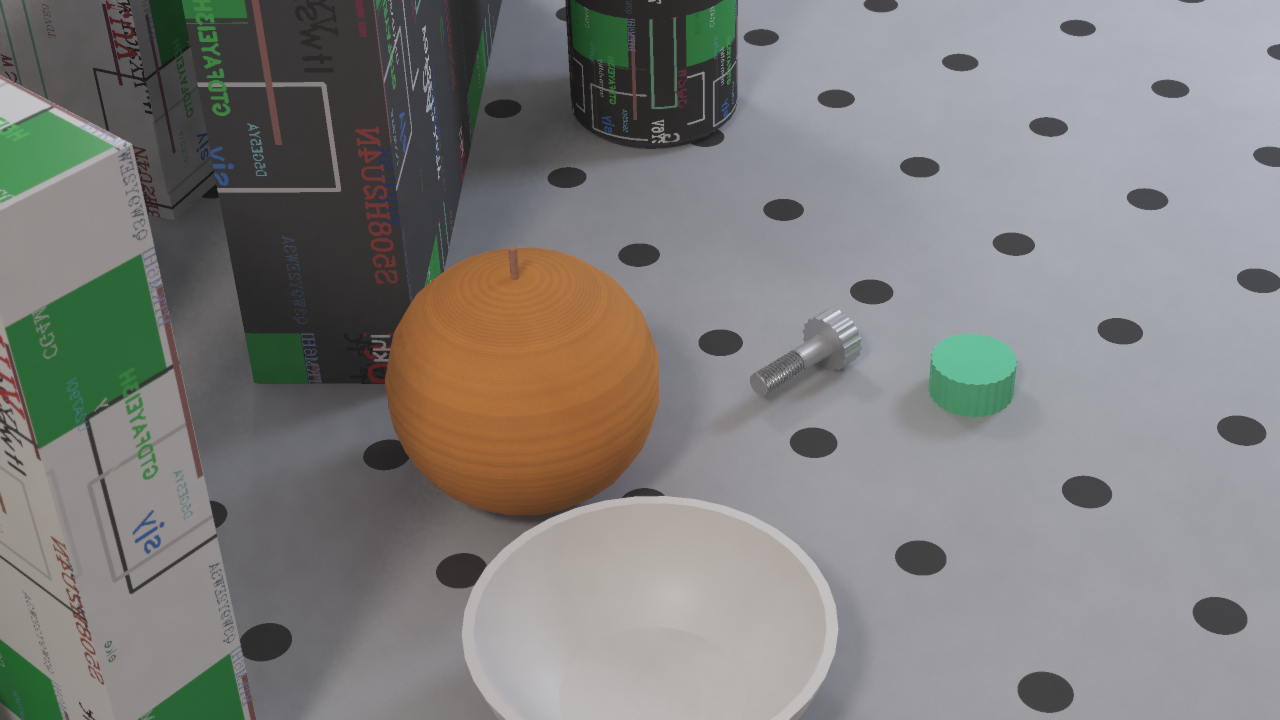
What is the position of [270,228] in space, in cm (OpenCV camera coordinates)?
(-11.5, -4.1, 59.9)

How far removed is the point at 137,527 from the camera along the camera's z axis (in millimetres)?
432

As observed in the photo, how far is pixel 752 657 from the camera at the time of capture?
20.64 inches

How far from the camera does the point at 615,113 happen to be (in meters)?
0.74

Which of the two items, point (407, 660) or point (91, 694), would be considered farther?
point (407, 660)

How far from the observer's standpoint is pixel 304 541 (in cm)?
57.6

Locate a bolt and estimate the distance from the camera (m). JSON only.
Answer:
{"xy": [819, 347], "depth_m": 0.624}

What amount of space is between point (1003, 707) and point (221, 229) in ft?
1.14

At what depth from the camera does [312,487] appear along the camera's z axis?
59.5 centimetres

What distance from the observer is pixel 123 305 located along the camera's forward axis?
0.40 meters

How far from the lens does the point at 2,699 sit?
1.648ft

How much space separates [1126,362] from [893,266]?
0.09 meters

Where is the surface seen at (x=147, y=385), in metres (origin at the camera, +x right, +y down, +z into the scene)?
(-0.106, 0.005, 0.417)

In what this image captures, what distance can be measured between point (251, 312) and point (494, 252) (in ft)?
0.32

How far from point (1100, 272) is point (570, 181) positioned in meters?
0.20

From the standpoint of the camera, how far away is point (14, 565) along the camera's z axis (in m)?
0.45

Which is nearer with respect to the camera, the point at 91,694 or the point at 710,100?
the point at 91,694

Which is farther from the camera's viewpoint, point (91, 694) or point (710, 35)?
point (710, 35)
